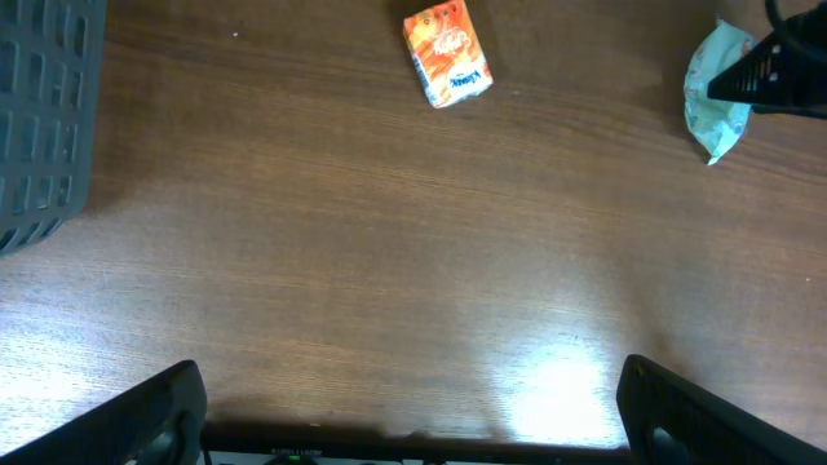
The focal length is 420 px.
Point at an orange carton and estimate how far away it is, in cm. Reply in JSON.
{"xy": [441, 36], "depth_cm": 34.0}
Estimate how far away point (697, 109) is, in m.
0.388
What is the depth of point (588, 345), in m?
0.429
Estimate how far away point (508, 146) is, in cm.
39.0
